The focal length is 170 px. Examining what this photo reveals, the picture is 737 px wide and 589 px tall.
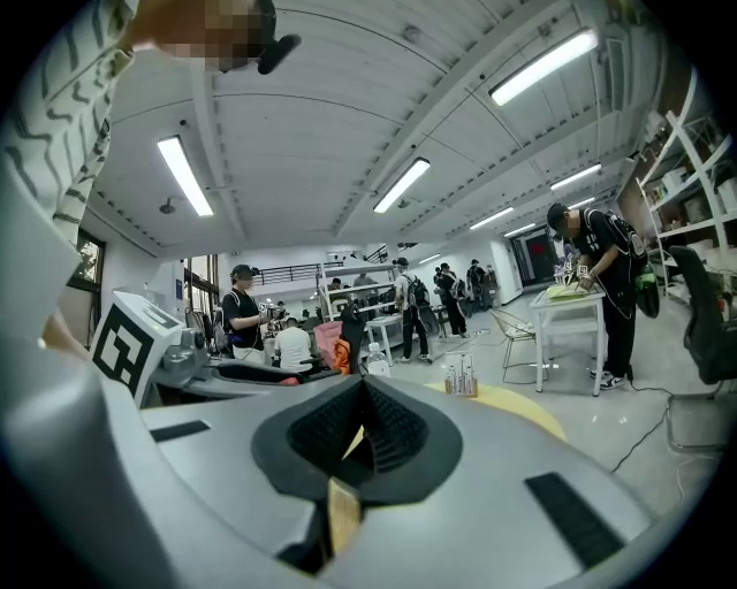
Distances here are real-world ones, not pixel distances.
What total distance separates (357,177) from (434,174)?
128.4 centimetres

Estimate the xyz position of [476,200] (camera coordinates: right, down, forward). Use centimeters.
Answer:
(250.2, -210.8, 339.6)

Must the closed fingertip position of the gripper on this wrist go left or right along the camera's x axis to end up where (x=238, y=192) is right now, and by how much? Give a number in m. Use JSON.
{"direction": "left", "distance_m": 1.791}

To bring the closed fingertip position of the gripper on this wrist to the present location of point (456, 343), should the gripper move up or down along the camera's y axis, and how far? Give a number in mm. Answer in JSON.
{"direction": "down", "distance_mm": 930}

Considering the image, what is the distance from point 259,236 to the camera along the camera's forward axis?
3.04 meters

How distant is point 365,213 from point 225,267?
6.88m

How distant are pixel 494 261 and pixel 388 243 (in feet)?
10.04

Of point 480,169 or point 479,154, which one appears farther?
point 480,169

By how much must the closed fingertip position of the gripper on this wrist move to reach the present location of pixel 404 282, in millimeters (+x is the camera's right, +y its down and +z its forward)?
(580, -195, 2588)

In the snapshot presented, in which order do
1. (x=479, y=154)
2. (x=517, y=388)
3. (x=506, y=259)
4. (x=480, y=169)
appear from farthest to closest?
1. (x=506, y=259)
2. (x=480, y=169)
3. (x=479, y=154)
4. (x=517, y=388)

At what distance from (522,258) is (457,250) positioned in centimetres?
208.8

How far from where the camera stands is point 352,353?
1472mm

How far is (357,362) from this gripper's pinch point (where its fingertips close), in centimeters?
145.6

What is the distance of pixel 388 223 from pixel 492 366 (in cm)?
358.9

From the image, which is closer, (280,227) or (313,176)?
(313,176)

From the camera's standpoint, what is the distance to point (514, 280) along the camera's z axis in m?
4.41

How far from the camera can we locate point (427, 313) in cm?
266.2

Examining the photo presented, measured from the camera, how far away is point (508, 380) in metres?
1.40

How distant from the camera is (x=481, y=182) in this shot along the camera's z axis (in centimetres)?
256.2

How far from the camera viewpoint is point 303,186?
2240mm

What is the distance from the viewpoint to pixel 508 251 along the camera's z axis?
4499 millimetres

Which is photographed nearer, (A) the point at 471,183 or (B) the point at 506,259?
(A) the point at 471,183

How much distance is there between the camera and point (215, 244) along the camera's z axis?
8.754 ft

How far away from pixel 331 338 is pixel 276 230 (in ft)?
7.93

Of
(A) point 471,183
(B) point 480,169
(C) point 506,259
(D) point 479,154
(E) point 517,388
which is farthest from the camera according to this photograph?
(C) point 506,259

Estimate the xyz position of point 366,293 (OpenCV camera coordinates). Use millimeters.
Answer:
(-32, 54, 3704)

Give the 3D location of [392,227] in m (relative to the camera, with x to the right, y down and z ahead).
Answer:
(0.612, -1.653, 4.297)
